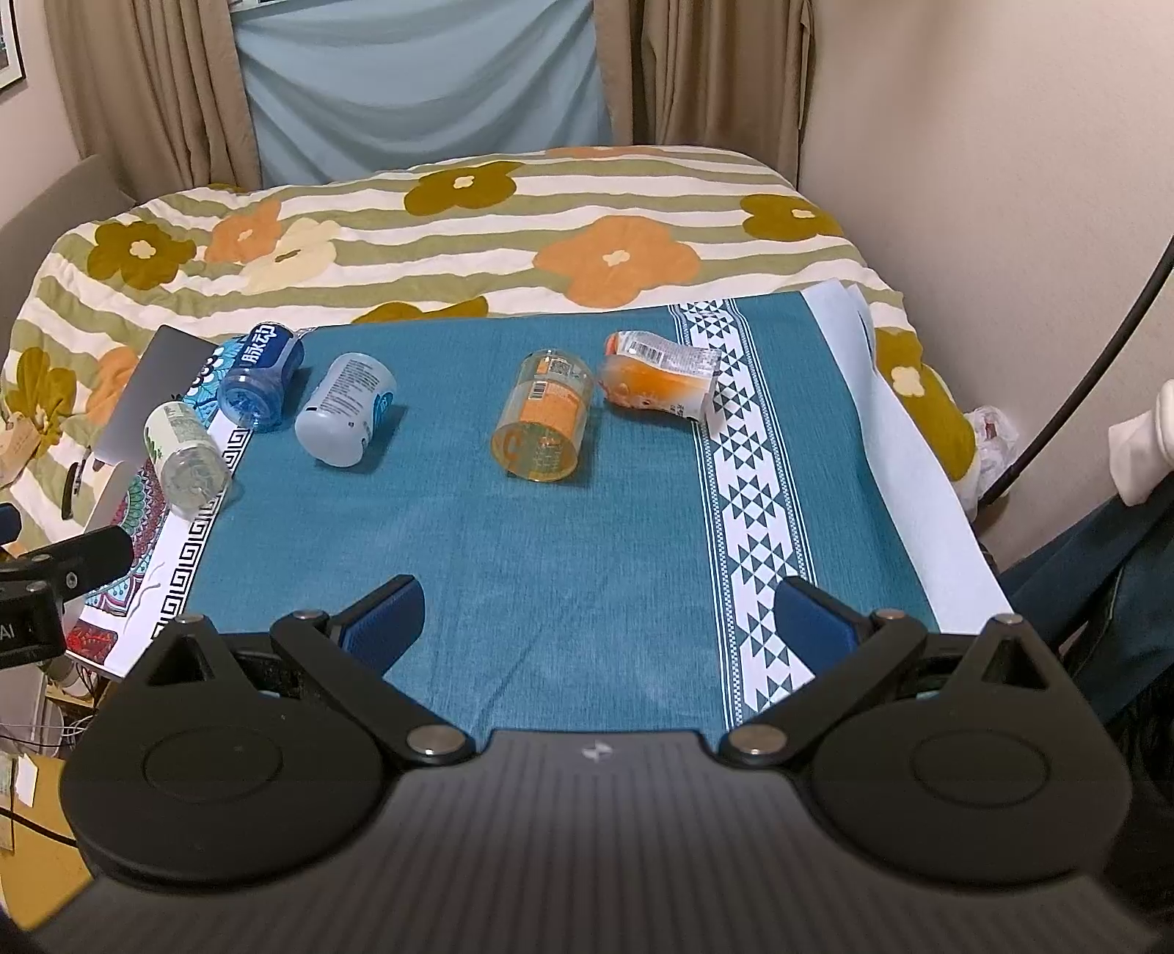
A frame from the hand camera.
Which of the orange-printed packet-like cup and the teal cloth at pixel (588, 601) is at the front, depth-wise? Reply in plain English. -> Looks like the teal cloth.
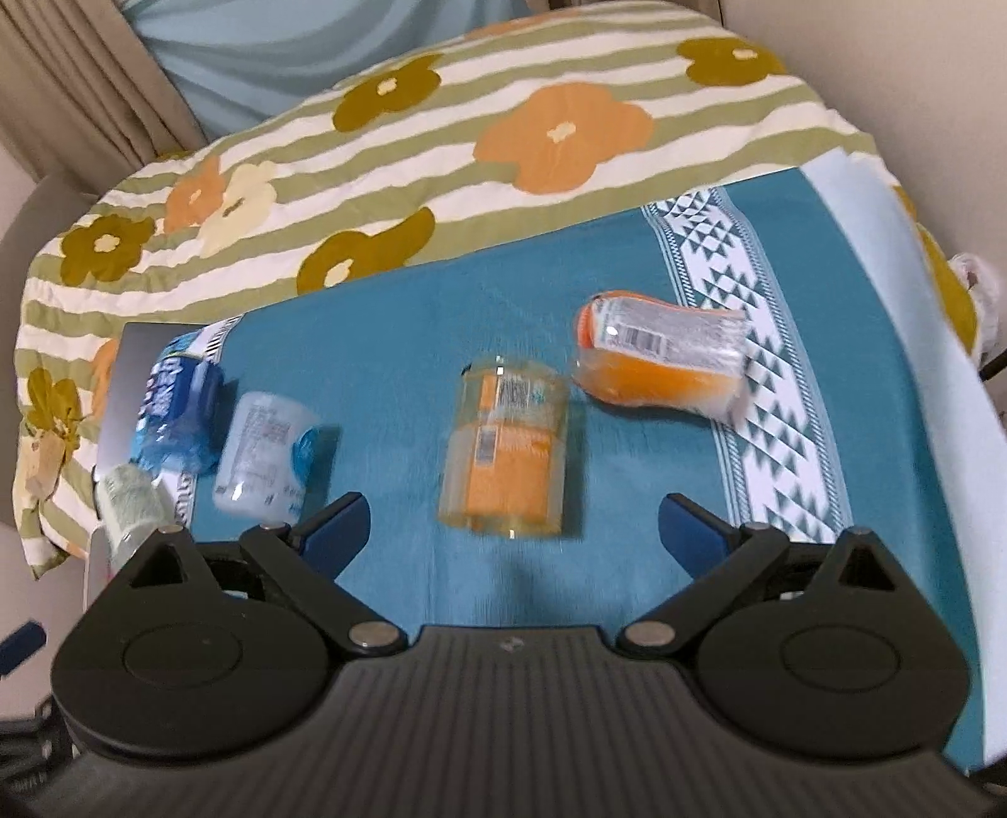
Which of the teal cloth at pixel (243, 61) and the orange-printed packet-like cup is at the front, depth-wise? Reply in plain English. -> Looks like the orange-printed packet-like cup.
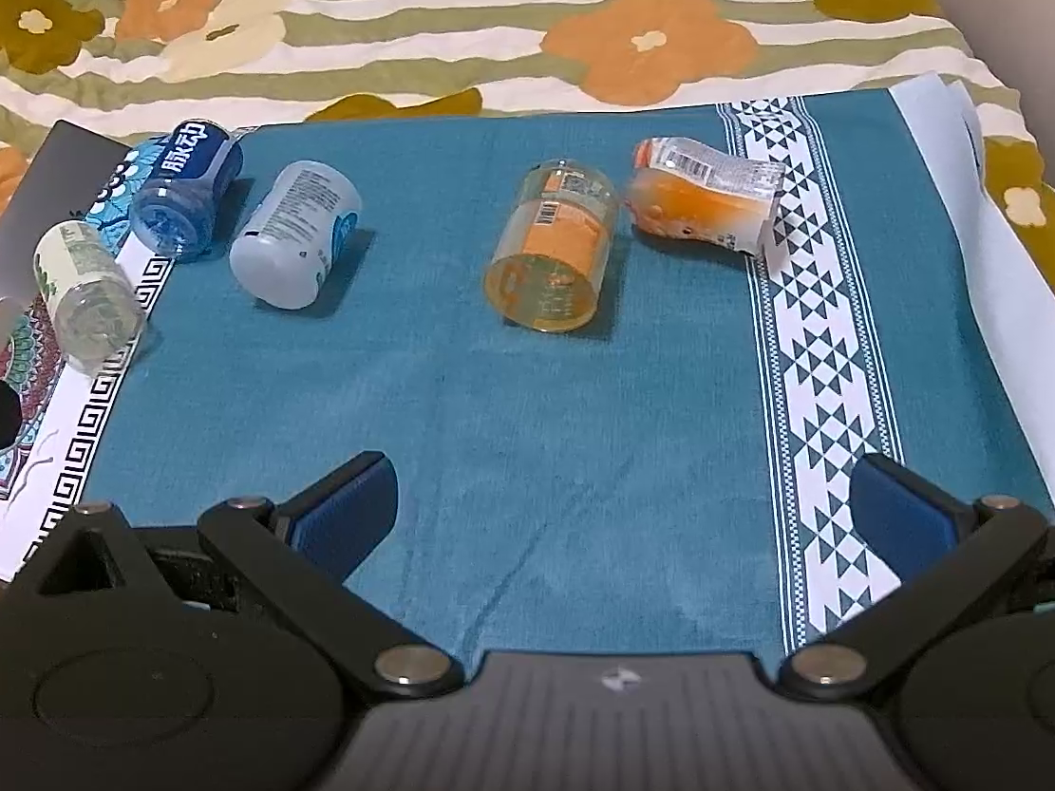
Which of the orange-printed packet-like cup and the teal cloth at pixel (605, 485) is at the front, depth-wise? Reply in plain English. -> Looks like the teal cloth.
